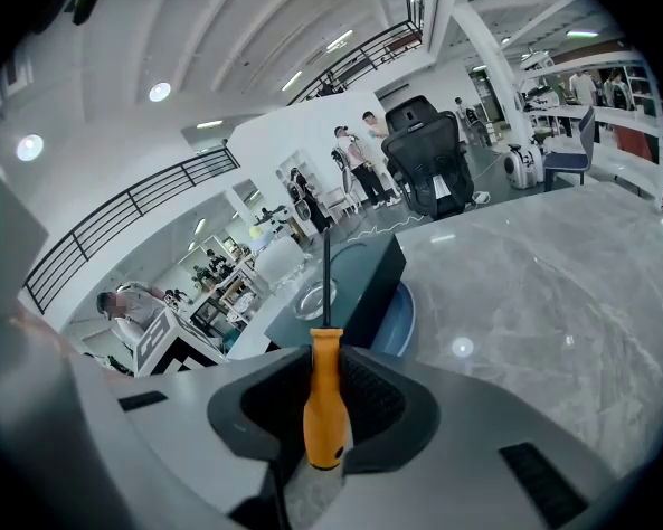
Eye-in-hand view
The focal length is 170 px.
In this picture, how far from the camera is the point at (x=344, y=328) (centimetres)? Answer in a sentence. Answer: The camera is separated from the point at (x=344, y=328) by 18.6 centimetres.
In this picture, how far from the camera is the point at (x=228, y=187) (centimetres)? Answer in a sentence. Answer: The depth of the point at (x=228, y=187) is 391.5 centimetres.
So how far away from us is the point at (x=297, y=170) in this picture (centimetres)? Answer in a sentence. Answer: The point at (x=297, y=170) appears at a camera distance of 359.1 centimetres.
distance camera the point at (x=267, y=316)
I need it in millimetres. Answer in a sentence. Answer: Measured from the camera, the point at (x=267, y=316) is 529 millimetres away.
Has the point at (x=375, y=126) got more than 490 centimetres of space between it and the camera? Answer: nope
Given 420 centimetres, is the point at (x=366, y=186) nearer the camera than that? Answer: yep
